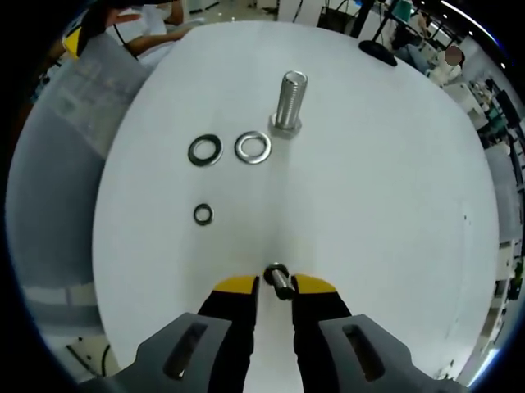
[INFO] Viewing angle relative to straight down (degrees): 15
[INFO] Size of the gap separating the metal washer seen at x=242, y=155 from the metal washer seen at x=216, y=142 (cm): 1.2
